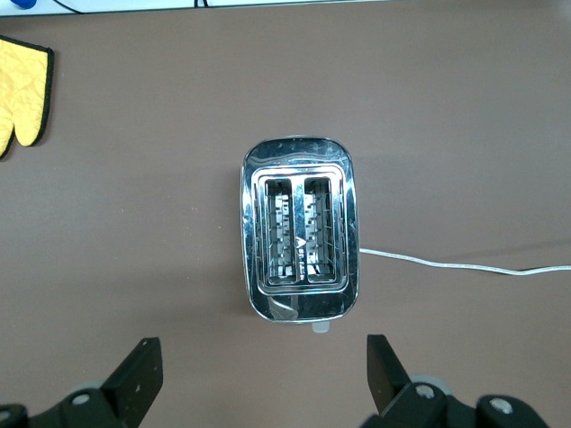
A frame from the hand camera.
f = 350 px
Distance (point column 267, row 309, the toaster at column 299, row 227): 0.117 m
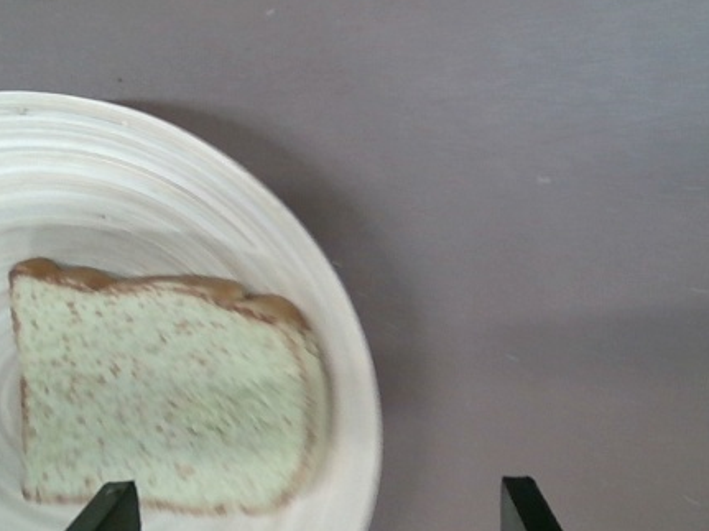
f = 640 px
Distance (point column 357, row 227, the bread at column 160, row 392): 0.117 m
